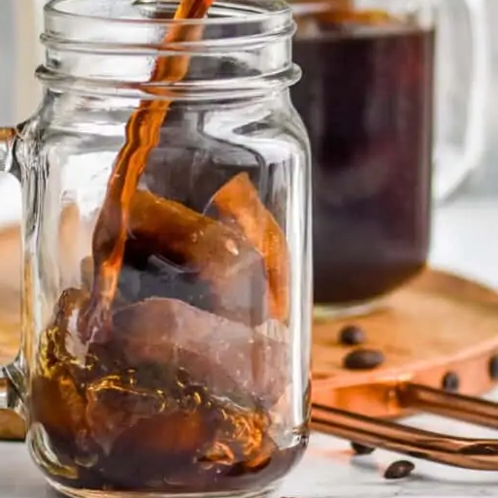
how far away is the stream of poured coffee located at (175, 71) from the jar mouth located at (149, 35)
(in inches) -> They're about 0.4 inches apart.
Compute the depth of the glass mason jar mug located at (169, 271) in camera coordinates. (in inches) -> 25.6 inches.
